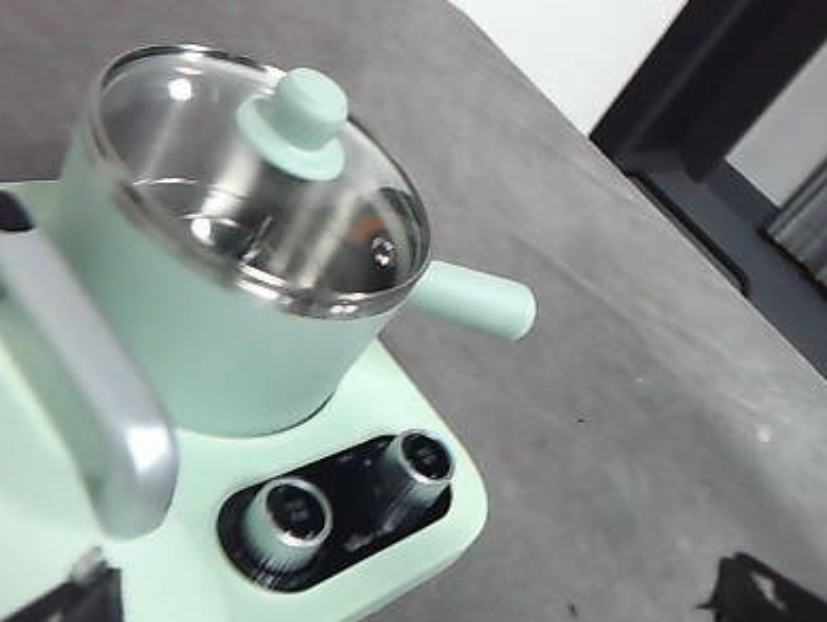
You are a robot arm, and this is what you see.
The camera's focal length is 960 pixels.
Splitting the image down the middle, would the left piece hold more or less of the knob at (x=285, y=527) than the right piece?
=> more
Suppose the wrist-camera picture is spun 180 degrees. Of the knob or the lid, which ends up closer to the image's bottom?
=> the lid
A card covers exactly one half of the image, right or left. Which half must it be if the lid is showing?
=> right
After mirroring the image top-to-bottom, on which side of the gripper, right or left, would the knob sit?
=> left
